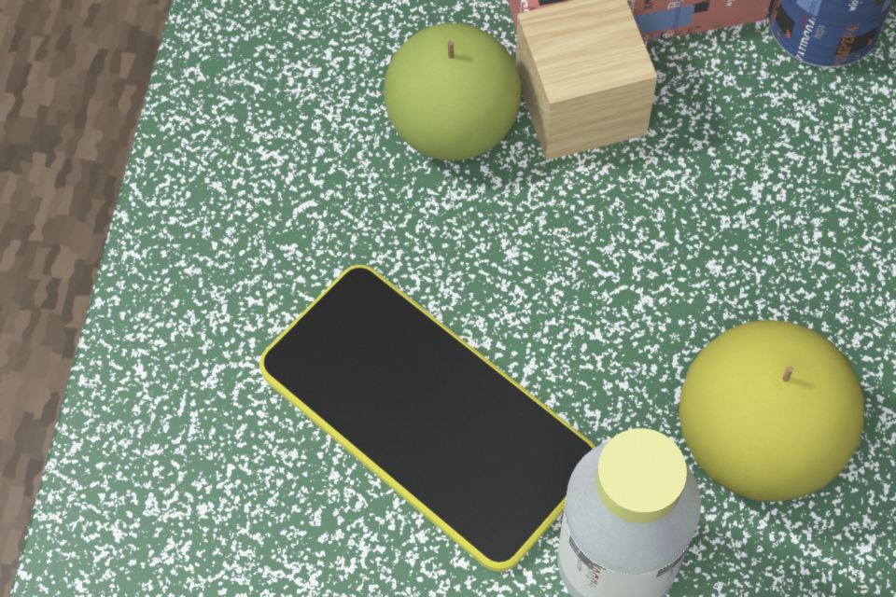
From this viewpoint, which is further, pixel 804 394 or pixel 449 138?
pixel 449 138

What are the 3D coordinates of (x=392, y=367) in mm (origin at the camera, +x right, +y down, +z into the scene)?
(-24, 30, 656)

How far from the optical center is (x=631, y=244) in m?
0.687

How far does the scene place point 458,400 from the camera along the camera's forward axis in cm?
64.9

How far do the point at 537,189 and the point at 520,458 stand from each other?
132 millimetres

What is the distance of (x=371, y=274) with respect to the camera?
67.5cm

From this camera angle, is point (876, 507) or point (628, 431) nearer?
point (628, 431)

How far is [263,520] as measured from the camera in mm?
637

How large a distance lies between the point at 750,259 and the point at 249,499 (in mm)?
243

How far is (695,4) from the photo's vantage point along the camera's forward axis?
71.2 cm

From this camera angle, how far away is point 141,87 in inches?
63.66

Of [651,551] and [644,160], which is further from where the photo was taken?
[644,160]

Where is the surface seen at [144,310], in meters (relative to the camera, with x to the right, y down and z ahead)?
(-0.134, 0.005, 0.679)

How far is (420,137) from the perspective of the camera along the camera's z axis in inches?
26.53

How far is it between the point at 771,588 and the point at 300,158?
0.284 meters

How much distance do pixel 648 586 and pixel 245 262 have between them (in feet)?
0.773

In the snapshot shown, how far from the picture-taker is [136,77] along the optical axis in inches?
63.86

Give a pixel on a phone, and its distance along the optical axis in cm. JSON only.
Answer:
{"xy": [427, 415], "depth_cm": 64.6}

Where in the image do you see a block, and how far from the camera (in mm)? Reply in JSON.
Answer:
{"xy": [584, 75], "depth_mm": 668}
